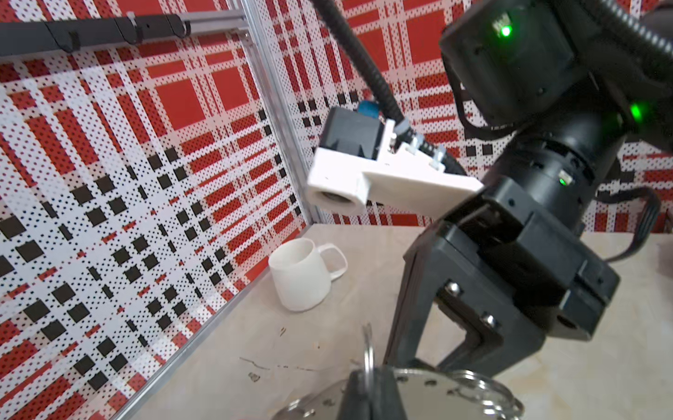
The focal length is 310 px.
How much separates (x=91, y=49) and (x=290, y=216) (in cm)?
47.0

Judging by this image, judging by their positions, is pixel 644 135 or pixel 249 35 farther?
pixel 249 35

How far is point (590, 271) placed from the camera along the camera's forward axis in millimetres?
114

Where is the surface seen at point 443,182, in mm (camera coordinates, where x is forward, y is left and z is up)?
(150, -54, 13)

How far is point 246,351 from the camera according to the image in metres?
0.509

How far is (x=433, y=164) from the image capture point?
16.9 centimetres

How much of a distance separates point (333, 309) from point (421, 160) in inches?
15.76

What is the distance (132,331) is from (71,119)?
0.311 meters

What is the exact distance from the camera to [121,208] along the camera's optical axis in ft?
1.726

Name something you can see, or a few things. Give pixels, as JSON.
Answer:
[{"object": "small ring", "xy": [369, 354]}]

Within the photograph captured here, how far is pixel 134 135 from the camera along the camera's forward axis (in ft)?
1.747

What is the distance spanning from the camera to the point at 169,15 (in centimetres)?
52.8

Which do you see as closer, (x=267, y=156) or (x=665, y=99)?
(x=665, y=99)

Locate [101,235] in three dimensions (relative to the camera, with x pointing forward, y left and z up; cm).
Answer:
(50.7, 34.3, -3.6)

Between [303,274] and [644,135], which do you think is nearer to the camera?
[644,135]

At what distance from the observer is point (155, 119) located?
21.92 inches

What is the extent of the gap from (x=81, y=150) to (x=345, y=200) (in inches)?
18.77

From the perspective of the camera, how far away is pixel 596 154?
6.06 inches
